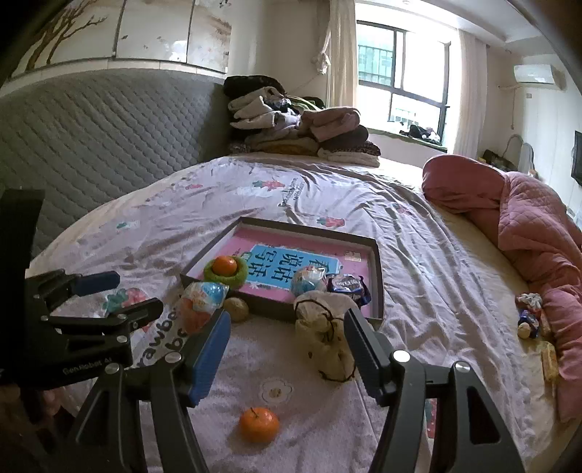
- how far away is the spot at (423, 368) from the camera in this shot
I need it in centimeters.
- 6.5 cm.
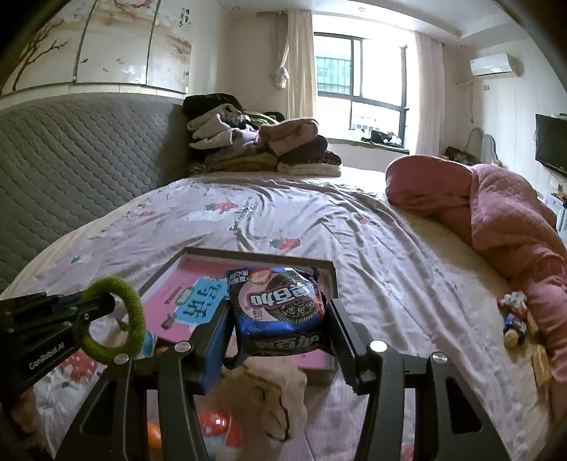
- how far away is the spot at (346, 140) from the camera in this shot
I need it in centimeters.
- 250.6 cm.
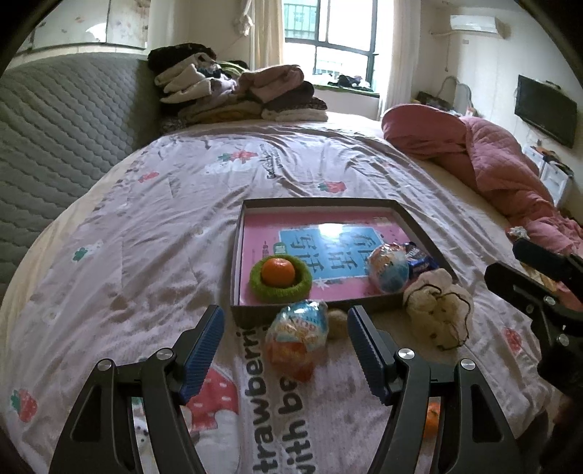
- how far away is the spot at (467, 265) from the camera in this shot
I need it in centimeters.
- 30.7 cm.
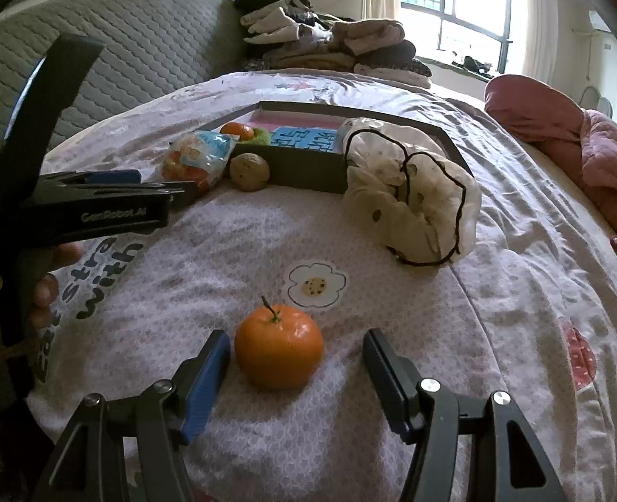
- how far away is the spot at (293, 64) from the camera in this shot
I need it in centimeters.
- 109.6 cm.
